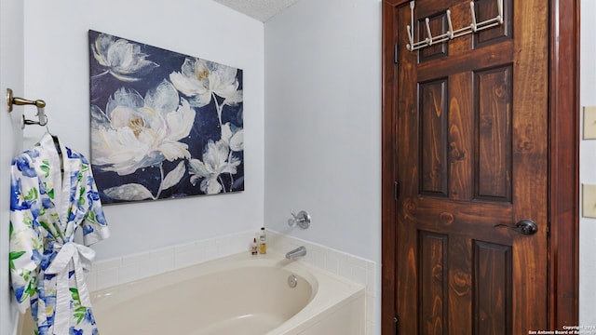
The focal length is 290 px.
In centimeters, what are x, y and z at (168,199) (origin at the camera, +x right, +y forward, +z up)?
(-81, 180, -20)

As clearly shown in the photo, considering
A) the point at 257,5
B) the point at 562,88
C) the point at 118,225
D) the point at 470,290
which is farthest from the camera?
the point at 257,5

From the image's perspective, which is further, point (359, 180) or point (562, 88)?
point (359, 180)

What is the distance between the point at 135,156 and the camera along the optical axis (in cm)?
165

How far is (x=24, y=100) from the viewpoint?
2.70 ft

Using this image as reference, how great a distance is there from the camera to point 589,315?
1021mm

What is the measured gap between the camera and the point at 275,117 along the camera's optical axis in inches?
86.9

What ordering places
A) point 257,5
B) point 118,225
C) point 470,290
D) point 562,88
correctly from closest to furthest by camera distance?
point 562,88 < point 470,290 < point 118,225 < point 257,5

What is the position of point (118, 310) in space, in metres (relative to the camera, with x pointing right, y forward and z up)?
(-0.95, 1.53, -0.75)

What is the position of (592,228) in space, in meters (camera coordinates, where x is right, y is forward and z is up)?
(1.02, 1.01, -0.21)

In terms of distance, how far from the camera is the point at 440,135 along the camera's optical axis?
54.2 inches

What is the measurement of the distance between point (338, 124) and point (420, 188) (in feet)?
1.98

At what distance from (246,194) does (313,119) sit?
782mm

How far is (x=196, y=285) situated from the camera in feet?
5.96

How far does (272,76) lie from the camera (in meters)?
2.23

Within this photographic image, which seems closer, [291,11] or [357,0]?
[357,0]

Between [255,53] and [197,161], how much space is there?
97cm

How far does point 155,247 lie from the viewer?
1.77 metres

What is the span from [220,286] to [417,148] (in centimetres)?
149

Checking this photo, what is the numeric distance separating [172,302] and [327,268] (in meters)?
0.95

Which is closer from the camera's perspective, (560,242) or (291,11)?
(560,242)

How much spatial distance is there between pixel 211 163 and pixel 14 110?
112cm

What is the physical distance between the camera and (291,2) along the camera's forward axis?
2.02 metres
